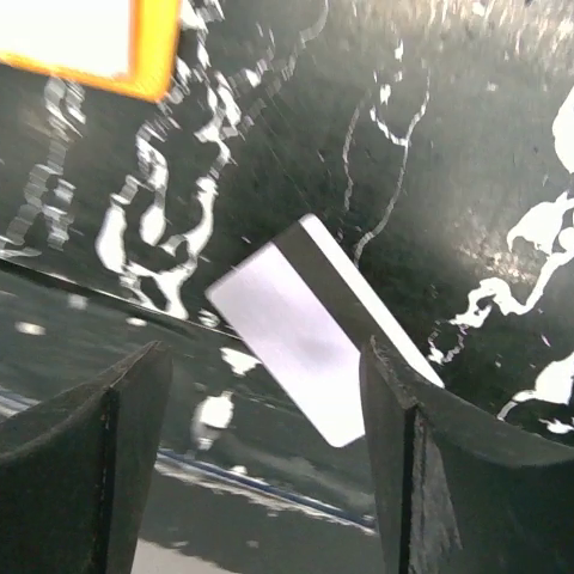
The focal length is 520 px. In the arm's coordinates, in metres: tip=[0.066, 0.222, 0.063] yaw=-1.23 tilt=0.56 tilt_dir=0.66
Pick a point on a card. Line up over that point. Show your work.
Card: pixel (304, 310)
Going straight down, the gripper lands at: (293, 292)
Gap right in the picture ≈ 0.004 m
Gap up in the picture ≈ -0.007 m
Picture right, in the arm's axes = (cos(yaw), sin(yaw)) = (cos(-1.23), sin(-1.23)) = (0.334, -0.942)
Picture up, in the arm's axes = (-sin(yaw), cos(yaw)) = (0.942, 0.334)
Move = gap right × picture right + gap up × picture up = 0.004 × (0.334, -0.942) + (-0.007) × (0.942, 0.334) = (-0.005, -0.006) m
Goal = tip + move = (0.066, 0.222) + (-0.005, -0.006) = (0.061, 0.216) m
Length of the move = √((-0.005)² + (-0.006)²) = 0.008 m
Lined up before the move (within 0.02 m)? 0.008 < 0.02, so yes
